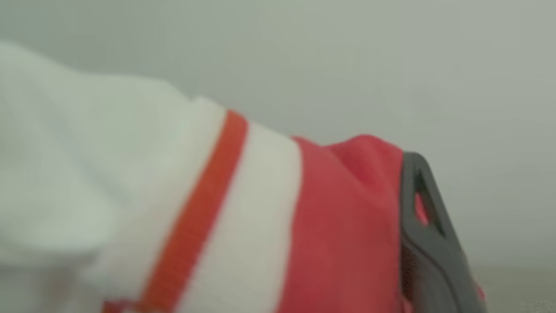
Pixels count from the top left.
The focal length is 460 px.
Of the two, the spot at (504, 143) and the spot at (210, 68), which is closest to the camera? the spot at (504, 143)
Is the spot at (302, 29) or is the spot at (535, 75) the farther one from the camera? the spot at (302, 29)
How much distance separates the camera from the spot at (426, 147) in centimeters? roughly 60.9 centimetres
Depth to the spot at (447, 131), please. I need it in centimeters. roughly 59.3 centimetres
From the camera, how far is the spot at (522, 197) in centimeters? roughly 59.0 centimetres
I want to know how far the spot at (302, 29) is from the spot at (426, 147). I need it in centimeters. roughly 23.4 centimetres
